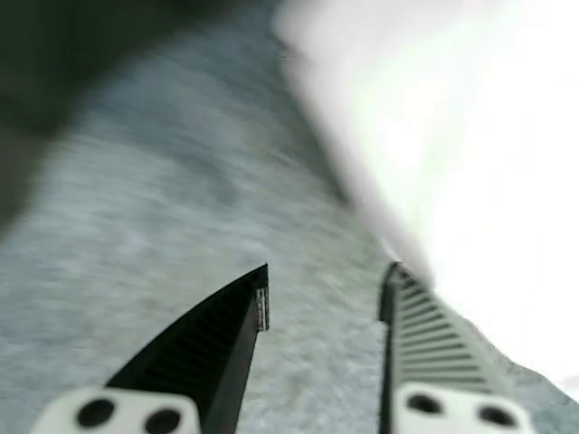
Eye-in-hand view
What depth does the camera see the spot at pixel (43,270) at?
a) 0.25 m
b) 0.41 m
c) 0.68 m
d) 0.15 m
d
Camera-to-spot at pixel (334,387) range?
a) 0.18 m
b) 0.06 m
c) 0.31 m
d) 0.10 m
a
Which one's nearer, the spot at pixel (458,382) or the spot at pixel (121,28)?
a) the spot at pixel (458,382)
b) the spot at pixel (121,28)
a
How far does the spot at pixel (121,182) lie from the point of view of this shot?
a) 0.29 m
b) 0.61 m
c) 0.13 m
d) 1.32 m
c
